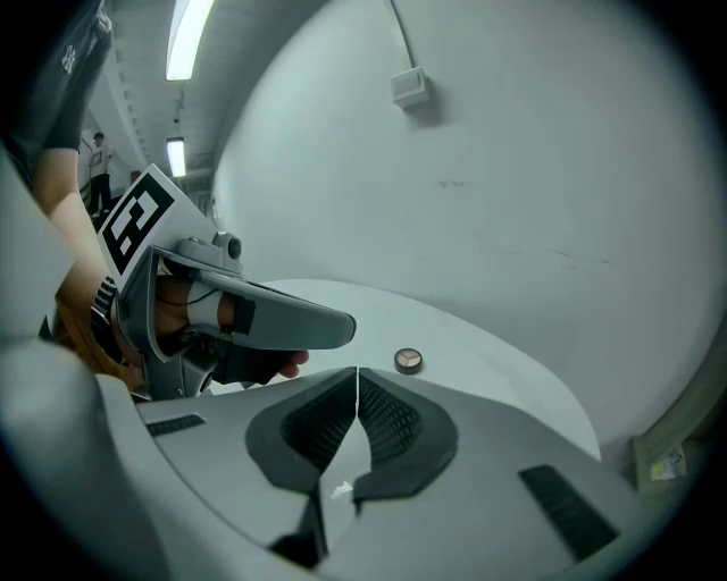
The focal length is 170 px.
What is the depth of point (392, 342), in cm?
35.5
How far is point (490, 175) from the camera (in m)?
0.287
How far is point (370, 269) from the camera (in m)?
0.610
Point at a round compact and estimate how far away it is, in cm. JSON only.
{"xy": [408, 362], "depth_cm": 27.8}
